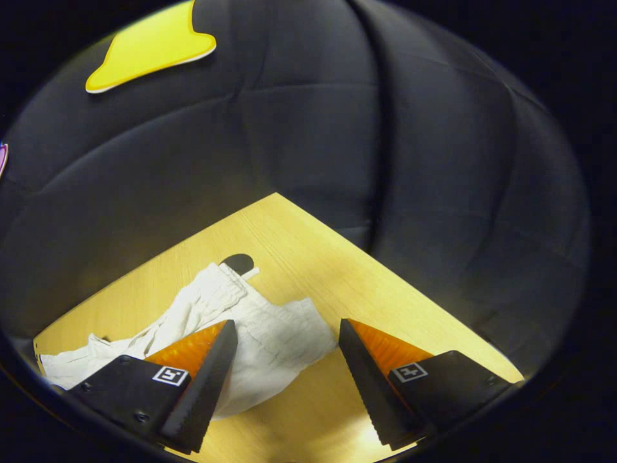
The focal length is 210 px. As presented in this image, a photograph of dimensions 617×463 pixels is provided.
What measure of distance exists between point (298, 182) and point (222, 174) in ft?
0.485

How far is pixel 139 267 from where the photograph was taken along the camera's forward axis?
258mm

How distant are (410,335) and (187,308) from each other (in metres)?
0.216

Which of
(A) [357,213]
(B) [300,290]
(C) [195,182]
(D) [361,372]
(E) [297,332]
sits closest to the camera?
(D) [361,372]

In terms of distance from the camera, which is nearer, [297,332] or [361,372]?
[361,372]

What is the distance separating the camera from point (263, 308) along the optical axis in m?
0.173

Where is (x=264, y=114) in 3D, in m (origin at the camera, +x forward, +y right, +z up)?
(0.269, -0.063, 0.208)

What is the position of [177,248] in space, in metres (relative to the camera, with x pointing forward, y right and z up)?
(0.284, -0.212, -0.031)

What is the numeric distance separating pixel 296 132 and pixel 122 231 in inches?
13.63

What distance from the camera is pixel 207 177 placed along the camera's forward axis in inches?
10.94

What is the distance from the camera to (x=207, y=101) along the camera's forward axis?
0.203 metres

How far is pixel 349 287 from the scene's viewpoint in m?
0.202

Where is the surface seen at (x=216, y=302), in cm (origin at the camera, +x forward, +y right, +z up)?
(17.1, -8.7, -7.7)

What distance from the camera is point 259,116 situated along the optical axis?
268 mm

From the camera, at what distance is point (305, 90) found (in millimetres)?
275

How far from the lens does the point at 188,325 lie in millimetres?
151

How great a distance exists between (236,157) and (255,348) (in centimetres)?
29.3

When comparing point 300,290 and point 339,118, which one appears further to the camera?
point 339,118

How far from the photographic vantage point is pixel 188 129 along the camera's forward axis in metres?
0.214

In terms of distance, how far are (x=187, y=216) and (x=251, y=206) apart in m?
0.115

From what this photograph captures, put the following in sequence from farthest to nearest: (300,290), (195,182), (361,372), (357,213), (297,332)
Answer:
(357,213)
(195,182)
(300,290)
(297,332)
(361,372)

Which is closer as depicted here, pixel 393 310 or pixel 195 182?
pixel 393 310

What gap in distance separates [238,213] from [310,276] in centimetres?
19.8
